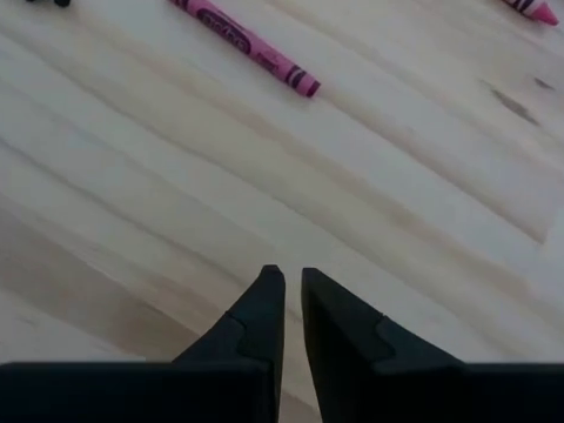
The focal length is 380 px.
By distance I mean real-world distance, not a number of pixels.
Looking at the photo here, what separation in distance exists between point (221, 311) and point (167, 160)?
6.7cm

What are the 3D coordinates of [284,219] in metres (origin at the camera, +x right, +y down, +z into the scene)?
(0.001, 0.003, 0.162)

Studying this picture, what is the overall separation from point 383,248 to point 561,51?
0.134 meters

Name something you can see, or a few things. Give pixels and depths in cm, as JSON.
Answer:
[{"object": "magenta crayon", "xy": [246, 48], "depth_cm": 17.1}]

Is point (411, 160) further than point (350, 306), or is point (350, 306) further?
point (411, 160)

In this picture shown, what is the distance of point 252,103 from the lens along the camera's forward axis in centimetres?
16.8

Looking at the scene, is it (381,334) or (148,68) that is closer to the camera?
(381,334)

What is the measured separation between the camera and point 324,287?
0.292 ft

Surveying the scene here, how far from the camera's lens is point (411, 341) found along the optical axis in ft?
0.210

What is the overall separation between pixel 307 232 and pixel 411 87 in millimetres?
84

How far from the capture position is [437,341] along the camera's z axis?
16.1 centimetres

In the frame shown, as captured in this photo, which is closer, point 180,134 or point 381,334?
point 381,334

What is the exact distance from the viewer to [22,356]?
0.140 m

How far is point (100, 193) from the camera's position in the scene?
15.4cm

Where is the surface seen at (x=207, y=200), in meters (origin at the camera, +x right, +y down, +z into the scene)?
(-0.031, -0.005, 0.159)

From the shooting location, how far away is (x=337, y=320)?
72mm

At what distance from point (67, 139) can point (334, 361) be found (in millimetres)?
143

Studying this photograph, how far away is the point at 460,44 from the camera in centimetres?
18.6
